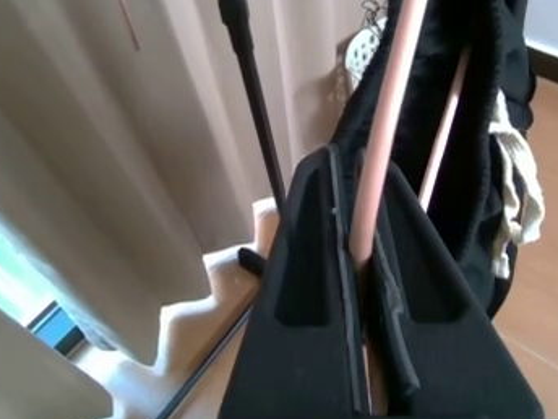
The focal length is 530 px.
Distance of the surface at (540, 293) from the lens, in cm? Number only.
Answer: 118.0
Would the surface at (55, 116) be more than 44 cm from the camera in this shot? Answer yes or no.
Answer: yes
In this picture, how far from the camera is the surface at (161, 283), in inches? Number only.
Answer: 46.7
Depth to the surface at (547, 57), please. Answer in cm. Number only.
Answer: 148.4
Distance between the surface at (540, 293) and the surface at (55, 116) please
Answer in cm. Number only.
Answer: 105.8
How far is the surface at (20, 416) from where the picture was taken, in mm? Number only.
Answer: 1048
